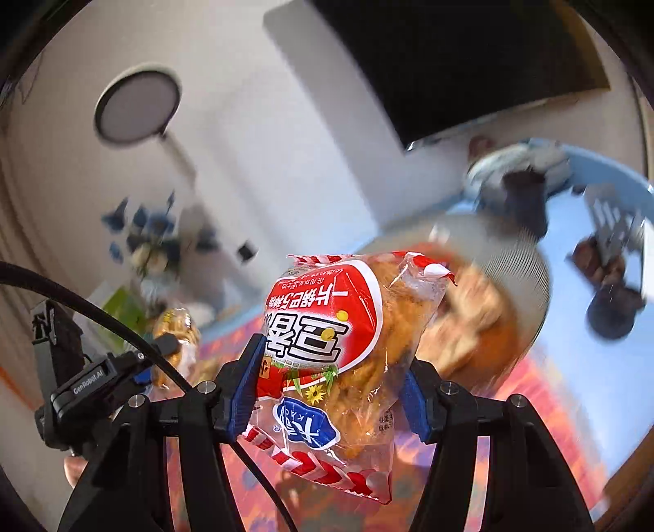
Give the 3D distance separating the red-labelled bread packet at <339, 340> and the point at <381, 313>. about 0.019 m
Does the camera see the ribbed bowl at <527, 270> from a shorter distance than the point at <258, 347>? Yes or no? no
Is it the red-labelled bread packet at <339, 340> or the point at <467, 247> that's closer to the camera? the red-labelled bread packet at <339, 340>
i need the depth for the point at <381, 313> about 0.094 m
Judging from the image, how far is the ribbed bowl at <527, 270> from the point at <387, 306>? about 0.260 m
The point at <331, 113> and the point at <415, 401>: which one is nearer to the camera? the point at <415, 401>
